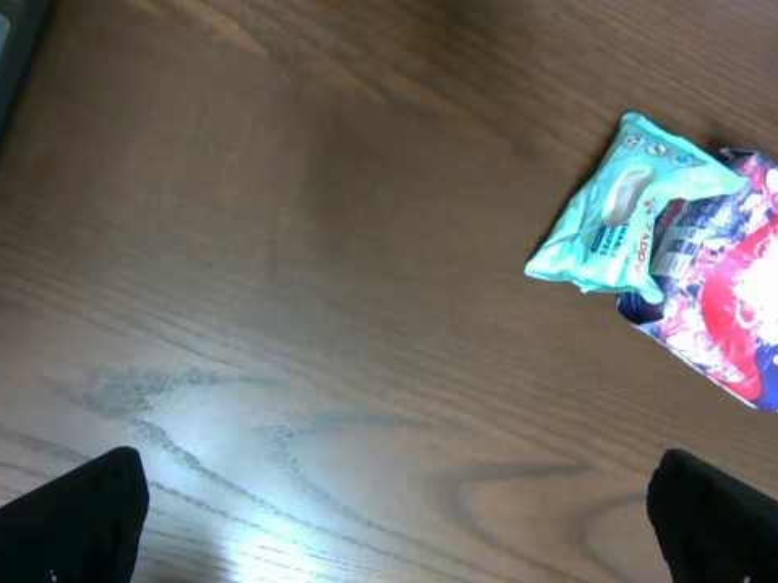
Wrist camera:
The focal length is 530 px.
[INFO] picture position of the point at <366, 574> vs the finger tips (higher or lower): lower
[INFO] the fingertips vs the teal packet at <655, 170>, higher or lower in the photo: lower
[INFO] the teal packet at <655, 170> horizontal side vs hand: right
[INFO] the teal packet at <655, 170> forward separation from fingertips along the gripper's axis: 24cm
